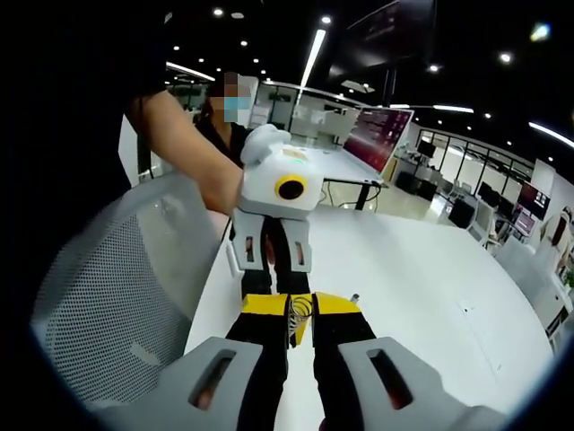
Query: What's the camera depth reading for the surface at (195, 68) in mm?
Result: 3793 mm
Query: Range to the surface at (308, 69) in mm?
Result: 3979 mm
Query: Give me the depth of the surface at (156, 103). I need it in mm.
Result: 222 mm
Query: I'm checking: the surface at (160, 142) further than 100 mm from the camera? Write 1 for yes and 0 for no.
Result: 1
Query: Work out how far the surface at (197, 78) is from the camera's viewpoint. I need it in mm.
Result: 4025 mm
